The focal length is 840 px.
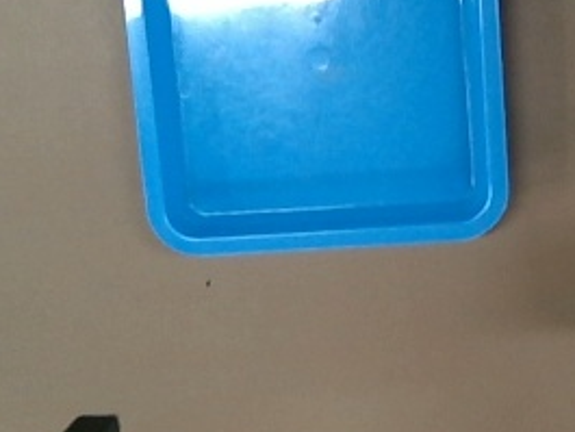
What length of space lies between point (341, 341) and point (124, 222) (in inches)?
7.47

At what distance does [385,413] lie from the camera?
0.67m

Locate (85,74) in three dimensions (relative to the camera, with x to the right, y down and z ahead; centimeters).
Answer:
(-14.9, -10.7, 65.5)

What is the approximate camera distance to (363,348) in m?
0.66

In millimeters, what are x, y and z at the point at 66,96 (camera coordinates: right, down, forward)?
(-164, -91, 661)

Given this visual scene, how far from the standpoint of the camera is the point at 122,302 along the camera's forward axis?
0.69 meters

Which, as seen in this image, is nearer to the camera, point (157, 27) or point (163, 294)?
point (157, 27)

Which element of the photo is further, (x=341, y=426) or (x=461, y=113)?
(x=341, y=426)

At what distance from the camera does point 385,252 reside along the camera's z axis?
2.104 feet

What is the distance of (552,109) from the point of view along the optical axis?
1.962 feet

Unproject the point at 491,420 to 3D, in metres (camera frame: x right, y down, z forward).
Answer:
(0.160, 0.159, 0.653)

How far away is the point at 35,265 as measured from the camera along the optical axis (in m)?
0.69

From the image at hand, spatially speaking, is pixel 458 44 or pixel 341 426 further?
pixel 341 426

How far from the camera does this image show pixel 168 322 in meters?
0.68

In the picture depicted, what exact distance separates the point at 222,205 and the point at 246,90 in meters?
0.09

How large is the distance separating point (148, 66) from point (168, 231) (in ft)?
0.40

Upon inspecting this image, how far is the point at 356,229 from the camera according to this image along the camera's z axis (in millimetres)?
621

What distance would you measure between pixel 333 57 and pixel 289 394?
0.865 feet

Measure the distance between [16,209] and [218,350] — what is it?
7.43 inches

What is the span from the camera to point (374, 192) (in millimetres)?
635

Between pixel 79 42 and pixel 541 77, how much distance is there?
0.34 m
